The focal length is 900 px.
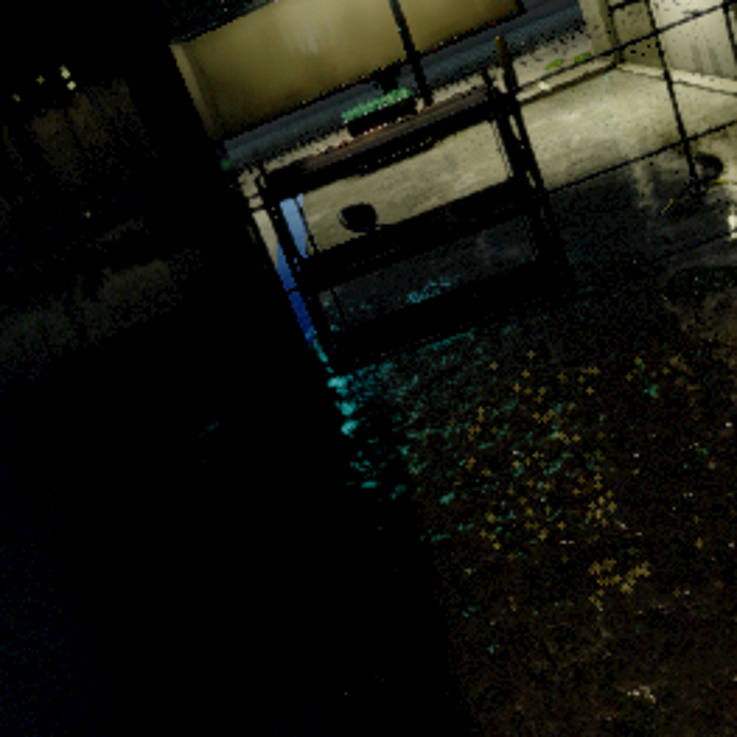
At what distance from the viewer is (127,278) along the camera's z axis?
575 centimetres

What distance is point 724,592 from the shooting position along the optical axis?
5303 millimetres

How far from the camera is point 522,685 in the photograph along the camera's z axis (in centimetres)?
513

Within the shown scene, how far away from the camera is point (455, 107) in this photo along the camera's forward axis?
8953mm

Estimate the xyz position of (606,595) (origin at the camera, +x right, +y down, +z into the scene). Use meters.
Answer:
(1.29, 1.27, 5.54)

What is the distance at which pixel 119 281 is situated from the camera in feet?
18.2

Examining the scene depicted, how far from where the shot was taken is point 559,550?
602 cm

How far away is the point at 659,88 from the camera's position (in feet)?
50.8

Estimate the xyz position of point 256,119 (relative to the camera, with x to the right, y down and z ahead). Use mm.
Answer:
(-2994, -6461, 22463)

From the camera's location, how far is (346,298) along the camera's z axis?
11.7m

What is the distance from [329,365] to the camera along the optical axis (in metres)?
9.91
